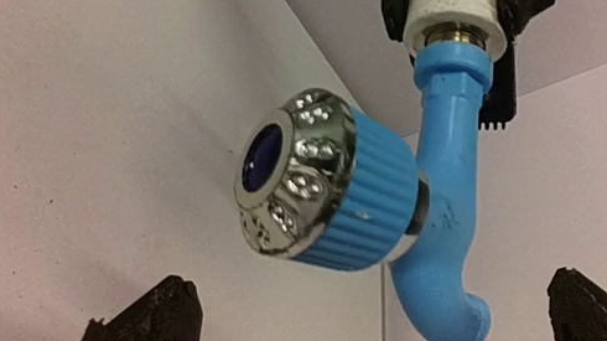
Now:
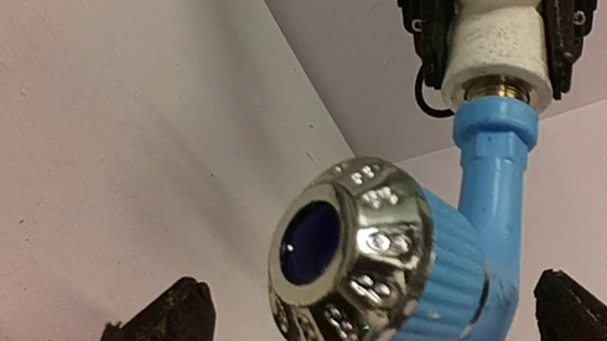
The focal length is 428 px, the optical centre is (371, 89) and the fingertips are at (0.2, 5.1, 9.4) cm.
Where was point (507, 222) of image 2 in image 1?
[460, 153]
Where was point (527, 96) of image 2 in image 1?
[482, 41]
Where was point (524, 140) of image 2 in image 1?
[478, 80]
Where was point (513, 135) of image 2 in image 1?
[465, 75]
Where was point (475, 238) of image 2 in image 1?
[406, 155]
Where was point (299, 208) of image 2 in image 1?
[257, 133]
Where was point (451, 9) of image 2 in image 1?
out of view
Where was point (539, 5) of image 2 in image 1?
out of view
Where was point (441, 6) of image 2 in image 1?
out of view
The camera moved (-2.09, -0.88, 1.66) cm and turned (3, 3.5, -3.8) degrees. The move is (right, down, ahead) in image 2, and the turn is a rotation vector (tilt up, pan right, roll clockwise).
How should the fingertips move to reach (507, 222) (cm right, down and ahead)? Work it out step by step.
Match in image 1: (460, 153)
Lens distortion: too large to triangulate
Depth: about 10.2 cm
Right of the camera: about 3.5 cm
Down from the camera: about 3.4 cm
Offset = (right, down, depth) - fingertips = (3.5, 3.4, 10.2) - (0.2, 5.1, 9.4) = (3.3, -1.7, 0.8) cm
If I closed now, would that point be between the fingertips? maybe
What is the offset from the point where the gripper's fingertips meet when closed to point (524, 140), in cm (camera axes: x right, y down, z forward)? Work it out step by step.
Match in image 1: (478, 80)
Lens distortion: too large to triangulate
Depth: about 11.7 cm
Right of the camera: about 4.4 cm
Down from the camera: about 1.5 cm
Offset = (right, down, depth) - fingertips = (4.4, 1.5, 11.7) - (0.2, 5.1, 9.4) = (4.2, -3.6, 2.3) cm
If I closed now, would that point be between the fingertips? no
